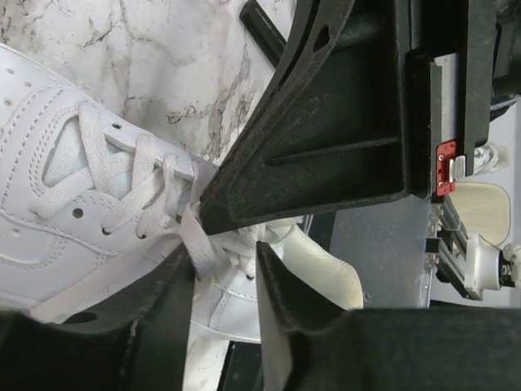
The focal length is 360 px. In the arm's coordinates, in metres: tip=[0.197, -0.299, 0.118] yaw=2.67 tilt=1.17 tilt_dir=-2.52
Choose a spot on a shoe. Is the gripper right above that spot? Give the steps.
Shoe: pixel (39, 191)
Where the gripper would land: (216, 249)
Error right in the picture: about -0.061 m
Error up in the picture: about 0.022 m
Picture right, in the arm's axes = (cos(yaw), sin(yaw)) = (cos(2.67), sin(2.67)) = (-0.891, 0.454)
Picture up, in the arm's axes = (-sin(yaw), cos(yaw)) = (-0.454, -0.891)
Move = error right * picture right + error up * picture up = -0.061 * (-0.891, 0.454) + 0.022 * (-0.454, -0.891) = (0.044, -0.047) m
New position = tip + move = (0.197, -0.299) + (0.044, -0.047) = (0.241, -0.346) m
Distance to move = sqrt(0.044^2 + (-0.047)^2) = 0.064 m
Lined up (within 0.02 m)? 0.064 >= 0.02, so no
